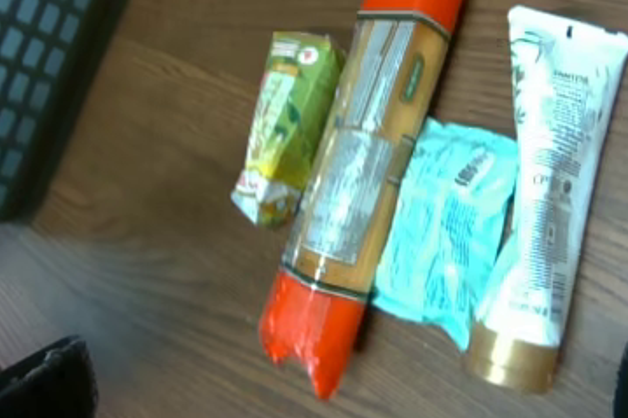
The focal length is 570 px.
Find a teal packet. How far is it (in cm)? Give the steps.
Location: (445, 224)
Edge pixels: (420, 323), (477, 128)
Size in pixels = √((477 - 420)² + (323 - 128)²) = 203 px
Actual size ≈ 12.6 cm
Distance from the camera = focal length × actual size / size in pixels = 570 × 12.6 / 203 = 35.4 cm
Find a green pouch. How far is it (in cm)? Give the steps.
Location: (289, 126)
Edge pixels: (262, 226), (312, 33)
Size in pixels = √((312 - 262)² + (226 - 33)²) = 199 px
Actual size ≈ 14.6 cm
Distance from the camera = focal length × actual size / size in pixels = 570 × 14.6 / 199 = 41.8 cm
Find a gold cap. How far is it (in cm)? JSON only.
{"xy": [513, 361], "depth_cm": 28.9}
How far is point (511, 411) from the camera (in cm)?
32.4
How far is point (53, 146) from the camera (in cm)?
59.2
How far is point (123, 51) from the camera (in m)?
0.594
